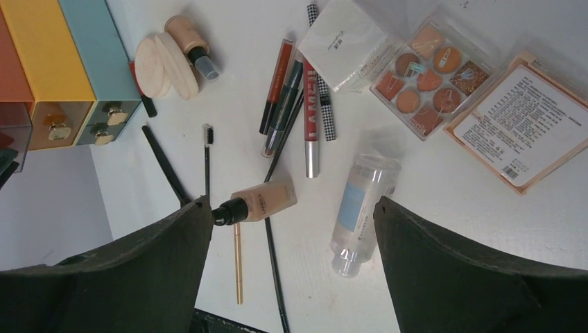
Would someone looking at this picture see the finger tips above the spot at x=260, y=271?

Yes.

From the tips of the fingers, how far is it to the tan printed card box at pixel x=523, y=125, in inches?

6.4 inches.

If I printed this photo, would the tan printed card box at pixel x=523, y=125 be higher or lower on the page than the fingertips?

Higher.

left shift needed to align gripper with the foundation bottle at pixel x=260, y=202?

Yes.

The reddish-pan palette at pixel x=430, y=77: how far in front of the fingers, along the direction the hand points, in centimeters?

11.5 centimeters.

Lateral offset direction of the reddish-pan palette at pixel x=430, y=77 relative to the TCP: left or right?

Right.

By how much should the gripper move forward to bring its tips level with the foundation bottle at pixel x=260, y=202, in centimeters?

7.9 centimeters.

